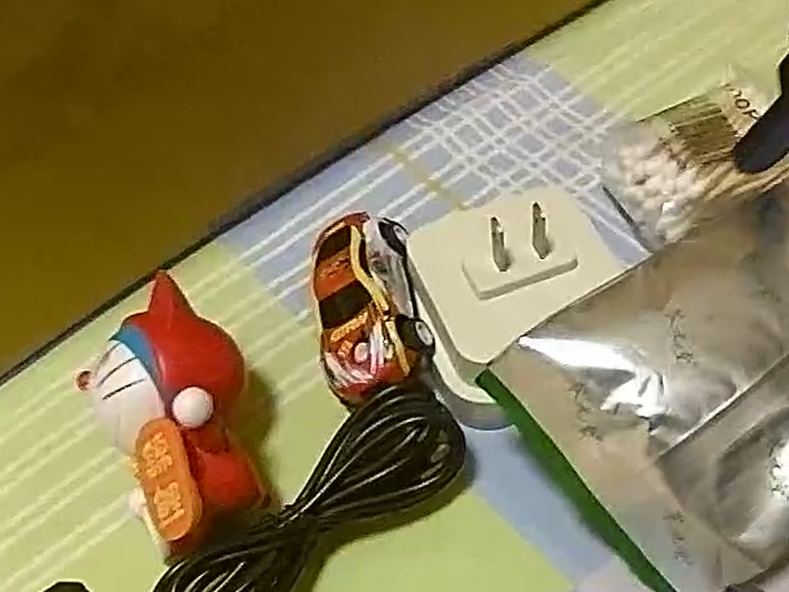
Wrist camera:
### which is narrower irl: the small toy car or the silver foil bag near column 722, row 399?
the small toy car

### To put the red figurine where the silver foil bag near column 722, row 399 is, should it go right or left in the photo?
right

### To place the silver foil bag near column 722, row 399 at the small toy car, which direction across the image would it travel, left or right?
left

